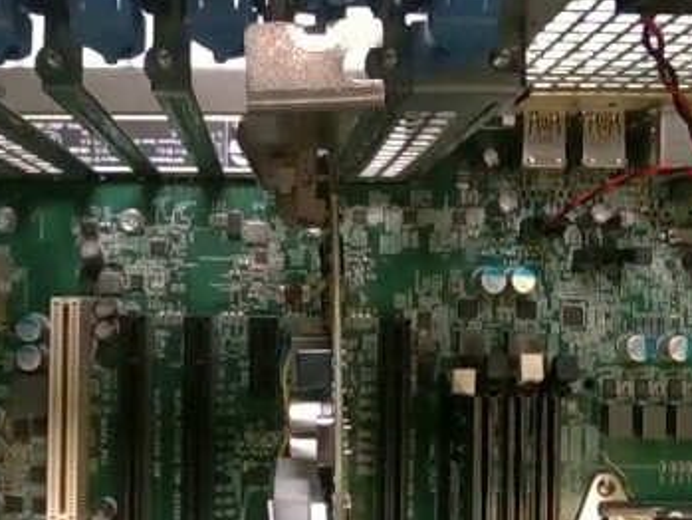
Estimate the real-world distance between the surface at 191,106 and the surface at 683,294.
roughly 17.8 cm
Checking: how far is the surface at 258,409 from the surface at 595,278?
roughly 11.5 cm
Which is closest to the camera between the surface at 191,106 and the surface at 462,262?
the surface at 191,106
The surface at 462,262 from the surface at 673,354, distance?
roughly 6.9 cm
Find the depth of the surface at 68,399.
roughly 22.8 cm
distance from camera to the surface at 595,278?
roughly 25.9 cm
